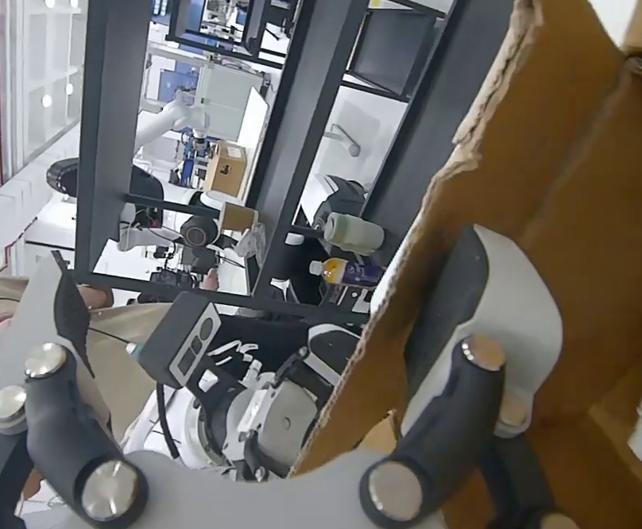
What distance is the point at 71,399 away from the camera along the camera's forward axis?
70 mm

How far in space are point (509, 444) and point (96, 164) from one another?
1.983 ft

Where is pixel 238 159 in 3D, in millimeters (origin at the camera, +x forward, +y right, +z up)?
(1531, -340, 420)

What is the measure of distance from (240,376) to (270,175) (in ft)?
1.672

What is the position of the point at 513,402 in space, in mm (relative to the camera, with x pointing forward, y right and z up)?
(84, 37, -27)

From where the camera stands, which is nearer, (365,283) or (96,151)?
(96,151)

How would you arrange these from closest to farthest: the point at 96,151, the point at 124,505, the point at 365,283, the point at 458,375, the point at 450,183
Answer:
the point at 124,505 → the point at 458,375 → the point at 450,183 → the point at 96,151 → the point at 365,283

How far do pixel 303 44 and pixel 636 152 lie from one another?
68.1 cm

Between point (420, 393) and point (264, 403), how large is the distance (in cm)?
24.8

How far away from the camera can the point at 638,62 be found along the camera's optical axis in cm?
14.2

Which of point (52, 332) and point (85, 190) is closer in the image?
point (52, 332)

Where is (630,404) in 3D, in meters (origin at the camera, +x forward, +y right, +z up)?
(0.274, 0.198, -0.090)

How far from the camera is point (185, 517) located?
0.195ft

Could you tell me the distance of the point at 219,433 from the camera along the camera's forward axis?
33.6cm

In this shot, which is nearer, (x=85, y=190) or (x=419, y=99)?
(x=85, y=190)

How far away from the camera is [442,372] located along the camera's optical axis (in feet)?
0.263

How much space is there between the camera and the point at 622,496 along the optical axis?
0.269 m

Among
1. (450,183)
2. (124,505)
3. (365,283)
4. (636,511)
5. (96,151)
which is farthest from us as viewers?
(365,283)

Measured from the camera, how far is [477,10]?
78.5 cm

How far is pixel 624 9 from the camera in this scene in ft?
0.999

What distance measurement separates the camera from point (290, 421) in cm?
30.3

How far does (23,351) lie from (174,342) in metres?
0.204

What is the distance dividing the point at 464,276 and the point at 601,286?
6.28 inches
